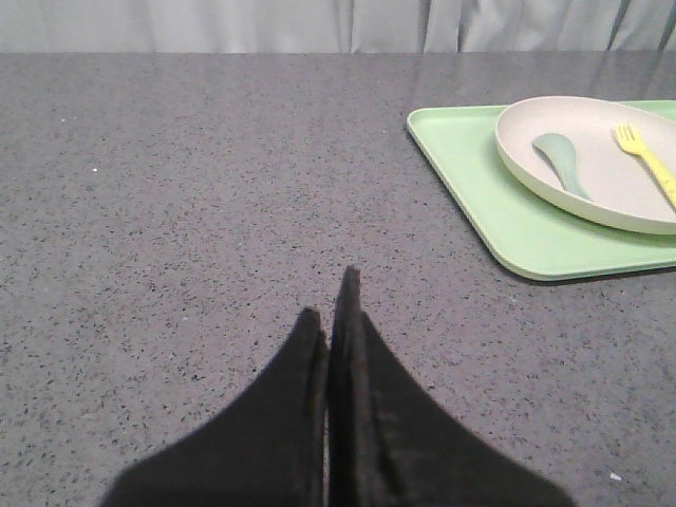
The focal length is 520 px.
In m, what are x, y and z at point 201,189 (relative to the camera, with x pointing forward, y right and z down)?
(0.442, -0.117, -0.034)

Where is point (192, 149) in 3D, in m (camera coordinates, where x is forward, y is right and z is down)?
(0.494, -0.139, -0.077)

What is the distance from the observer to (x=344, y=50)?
0.731m

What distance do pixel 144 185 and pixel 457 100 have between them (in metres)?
0.381

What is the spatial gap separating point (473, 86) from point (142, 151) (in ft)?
1.370

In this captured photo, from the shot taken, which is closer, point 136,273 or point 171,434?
point 171,434

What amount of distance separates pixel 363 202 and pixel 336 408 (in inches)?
13.64

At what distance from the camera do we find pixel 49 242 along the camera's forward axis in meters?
0.376

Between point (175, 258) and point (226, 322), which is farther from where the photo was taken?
point (175, 258)

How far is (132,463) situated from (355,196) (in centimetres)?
26.8

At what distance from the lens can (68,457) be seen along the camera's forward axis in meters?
0.256

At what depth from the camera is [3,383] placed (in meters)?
0.285

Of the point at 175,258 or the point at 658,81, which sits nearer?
the point at 175,258

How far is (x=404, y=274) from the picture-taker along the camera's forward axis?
0.377 metres

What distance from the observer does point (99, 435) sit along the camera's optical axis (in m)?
0.266

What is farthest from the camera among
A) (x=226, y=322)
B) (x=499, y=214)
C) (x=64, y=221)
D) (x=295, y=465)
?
(x=499, y=214)

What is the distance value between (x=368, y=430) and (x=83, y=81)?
622 millimetres

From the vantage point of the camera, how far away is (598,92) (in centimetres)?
68.2

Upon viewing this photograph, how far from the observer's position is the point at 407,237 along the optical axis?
0.411 metres

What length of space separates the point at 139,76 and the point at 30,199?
253mm

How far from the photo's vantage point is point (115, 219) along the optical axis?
1.323ft

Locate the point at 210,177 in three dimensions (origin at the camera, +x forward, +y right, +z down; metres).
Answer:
(0.457, -0.113, -0.046)

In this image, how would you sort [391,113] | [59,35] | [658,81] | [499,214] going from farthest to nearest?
[658,81] > [59,35] > [391,113] > [499,214]
